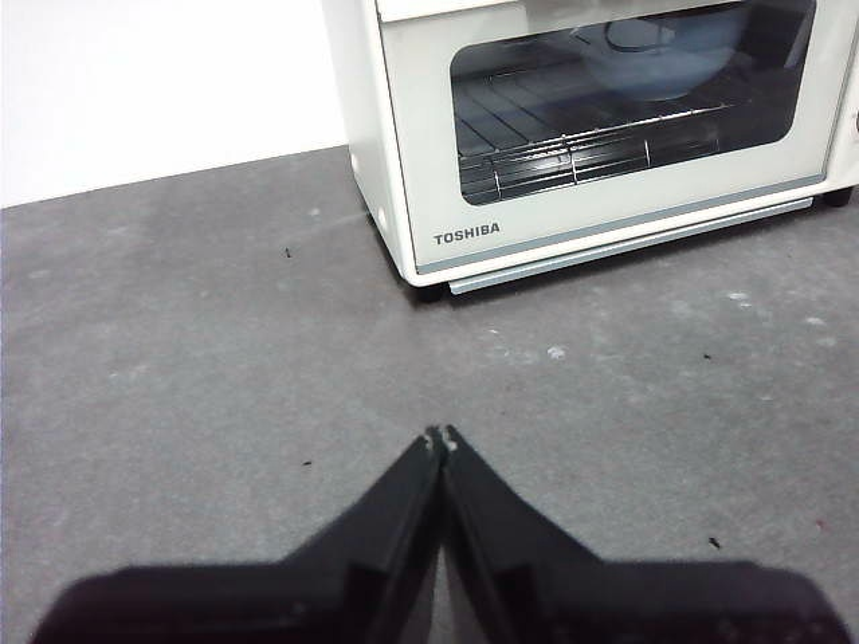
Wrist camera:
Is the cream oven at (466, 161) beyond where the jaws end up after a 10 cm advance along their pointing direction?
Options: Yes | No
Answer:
Yes
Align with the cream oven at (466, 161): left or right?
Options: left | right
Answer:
right
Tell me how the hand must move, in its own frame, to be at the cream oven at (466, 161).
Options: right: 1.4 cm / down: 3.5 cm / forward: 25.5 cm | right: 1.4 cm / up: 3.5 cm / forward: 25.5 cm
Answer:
right: 1.4 cm / up: 3.5 cm / forward: 25.5 cm
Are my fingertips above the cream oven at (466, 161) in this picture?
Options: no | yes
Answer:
no
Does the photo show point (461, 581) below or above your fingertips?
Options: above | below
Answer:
below
